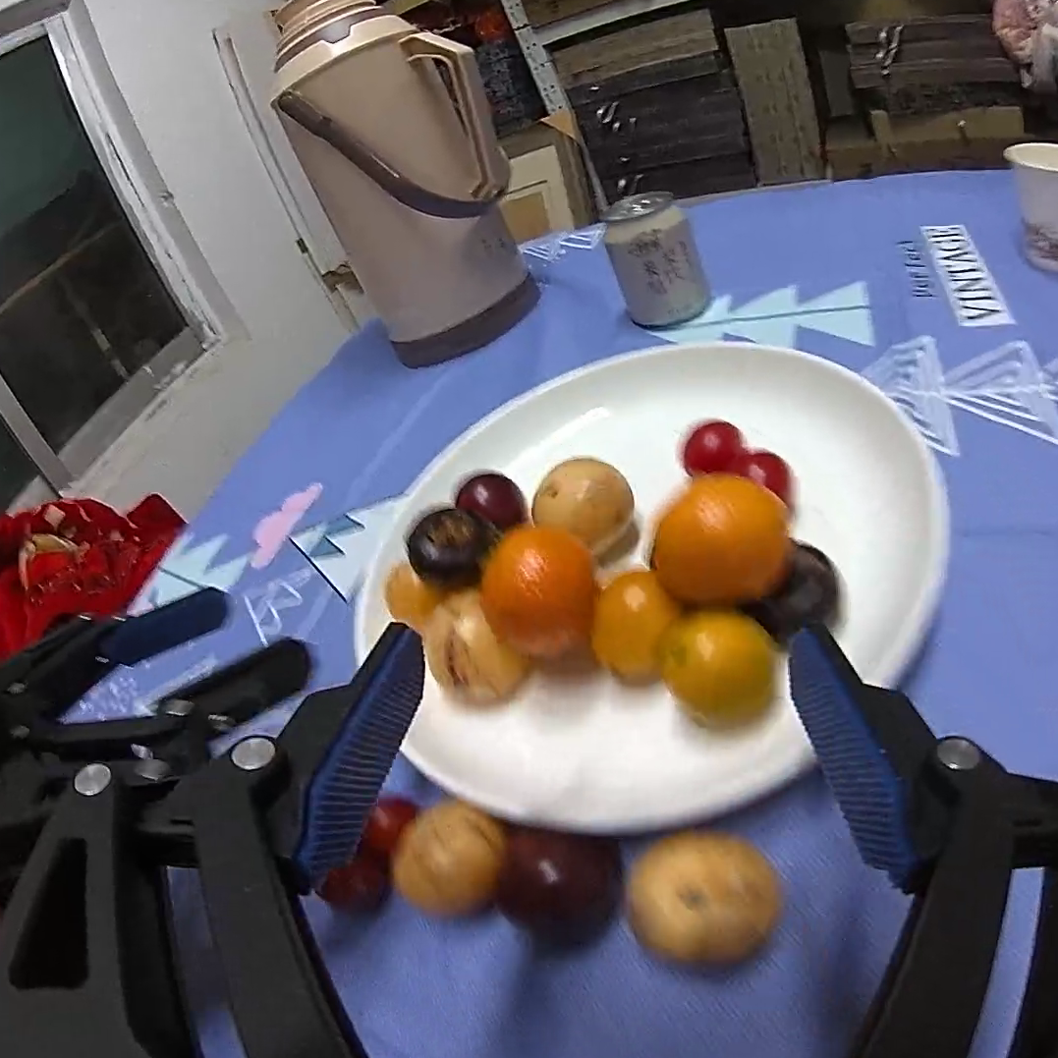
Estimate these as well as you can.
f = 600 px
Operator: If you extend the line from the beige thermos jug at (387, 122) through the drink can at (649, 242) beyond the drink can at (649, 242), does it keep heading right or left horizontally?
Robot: right
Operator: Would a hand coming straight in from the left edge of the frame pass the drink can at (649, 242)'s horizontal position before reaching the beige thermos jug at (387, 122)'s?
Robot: no
